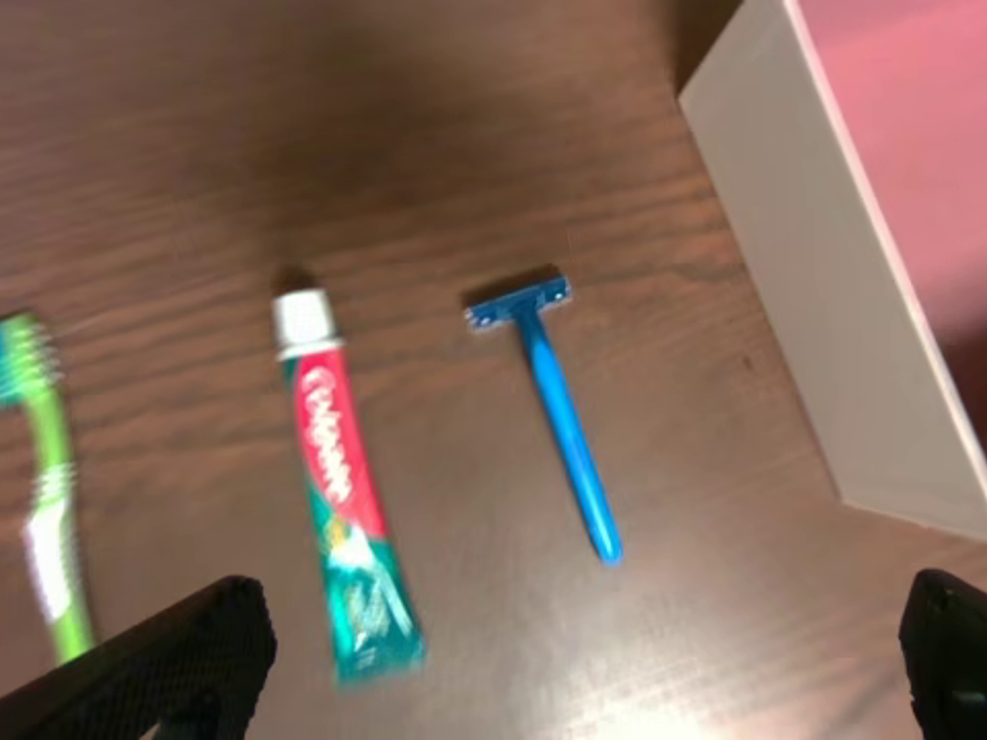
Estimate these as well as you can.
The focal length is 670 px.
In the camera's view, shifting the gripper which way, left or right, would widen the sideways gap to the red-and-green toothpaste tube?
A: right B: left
A
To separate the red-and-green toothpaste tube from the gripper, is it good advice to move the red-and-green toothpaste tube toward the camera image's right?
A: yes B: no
B
